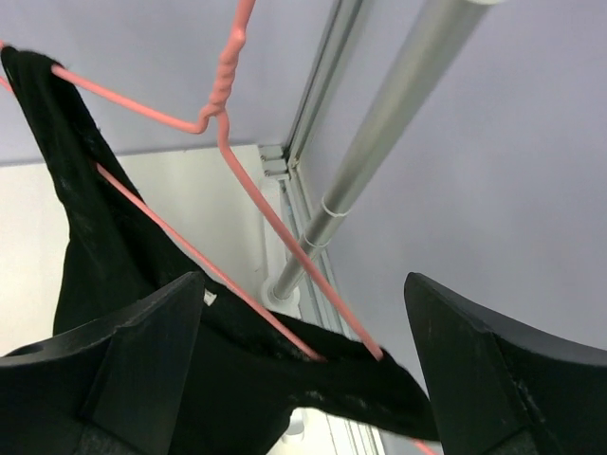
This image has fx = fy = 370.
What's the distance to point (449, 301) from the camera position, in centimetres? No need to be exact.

11 centimetres.

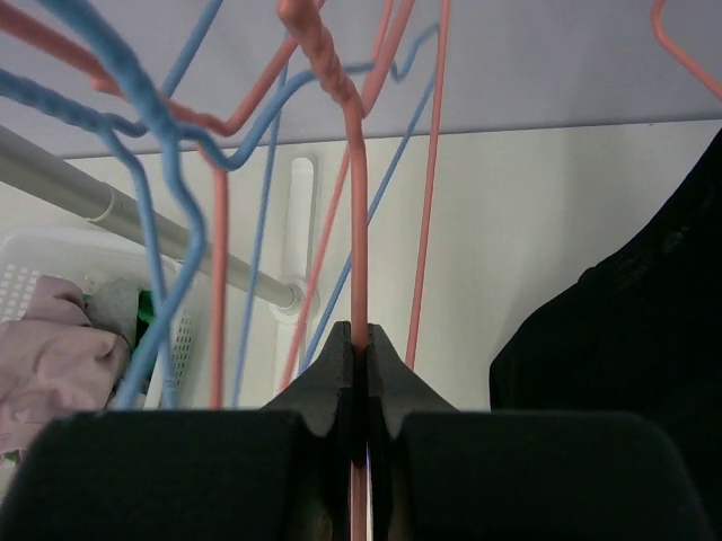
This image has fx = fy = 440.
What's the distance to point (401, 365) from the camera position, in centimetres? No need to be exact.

10 centimetres.

